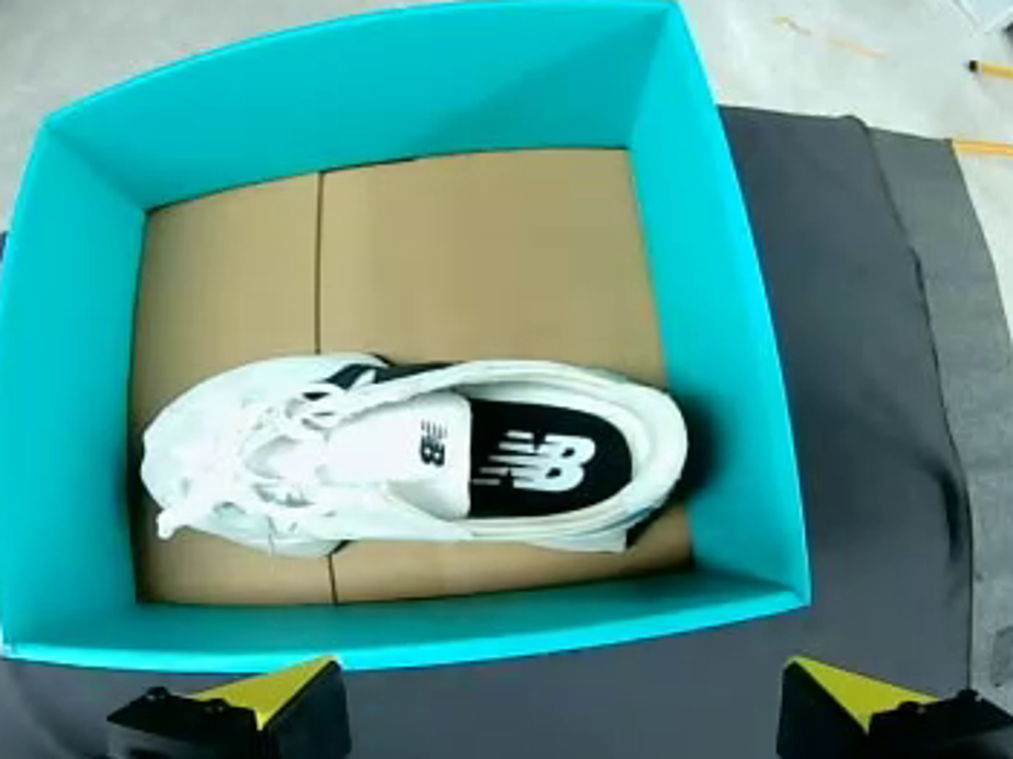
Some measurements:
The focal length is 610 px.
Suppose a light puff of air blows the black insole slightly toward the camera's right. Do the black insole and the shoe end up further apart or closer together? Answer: Further apart
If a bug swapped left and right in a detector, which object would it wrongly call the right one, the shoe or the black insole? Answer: The shoe
